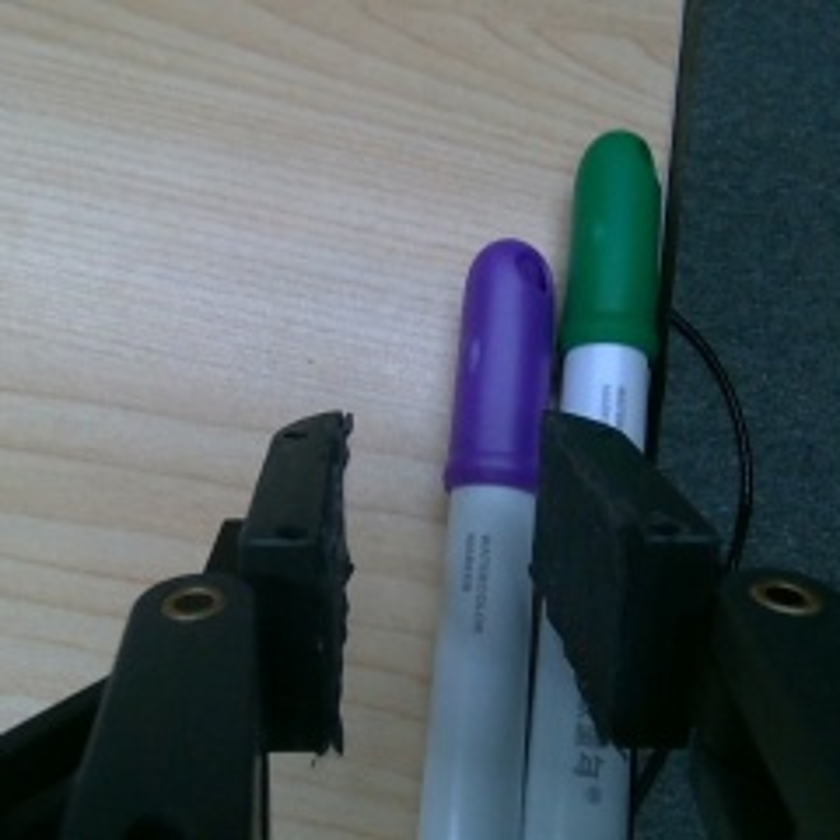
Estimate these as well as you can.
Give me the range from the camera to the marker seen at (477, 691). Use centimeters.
Maybe 11.2 cm.
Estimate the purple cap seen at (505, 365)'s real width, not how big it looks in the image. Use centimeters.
1.5 cm, roughly.
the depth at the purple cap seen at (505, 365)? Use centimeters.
I'd say 12.8 cm.
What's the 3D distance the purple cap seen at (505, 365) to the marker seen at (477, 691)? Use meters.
~0.052 m
